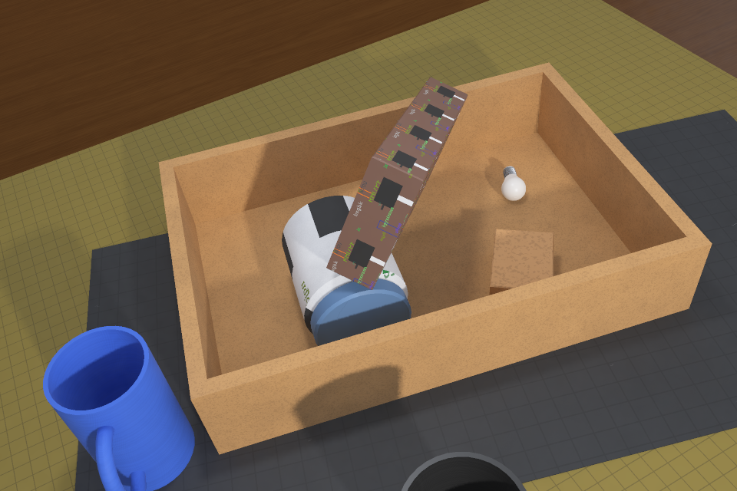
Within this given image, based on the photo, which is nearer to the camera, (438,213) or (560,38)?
(438,213)

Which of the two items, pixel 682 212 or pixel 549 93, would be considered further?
pixel 549 93

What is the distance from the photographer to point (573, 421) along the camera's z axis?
514mm

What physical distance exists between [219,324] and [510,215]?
0.277 m

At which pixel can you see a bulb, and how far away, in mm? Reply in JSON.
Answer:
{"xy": [512, 185], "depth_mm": 656}

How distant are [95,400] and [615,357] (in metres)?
0.383

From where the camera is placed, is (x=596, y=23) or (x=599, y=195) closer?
(x=599, y=195)

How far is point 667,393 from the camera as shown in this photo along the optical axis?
1.711 feet

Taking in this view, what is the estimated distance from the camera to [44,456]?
0.538m

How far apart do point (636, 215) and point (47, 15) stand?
233.7 cm

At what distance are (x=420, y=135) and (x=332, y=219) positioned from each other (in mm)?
101

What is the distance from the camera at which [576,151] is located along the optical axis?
661mm

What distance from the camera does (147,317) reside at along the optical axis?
0.621 metres

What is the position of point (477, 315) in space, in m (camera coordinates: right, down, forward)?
(0.075, 0.048, 0.496)

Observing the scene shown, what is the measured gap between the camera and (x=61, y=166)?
0.784 m

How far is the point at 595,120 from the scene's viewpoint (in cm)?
62.6

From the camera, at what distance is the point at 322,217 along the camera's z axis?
0.562 meters

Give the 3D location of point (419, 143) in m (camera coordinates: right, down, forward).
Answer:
(0.035, -0.070, 0.495)
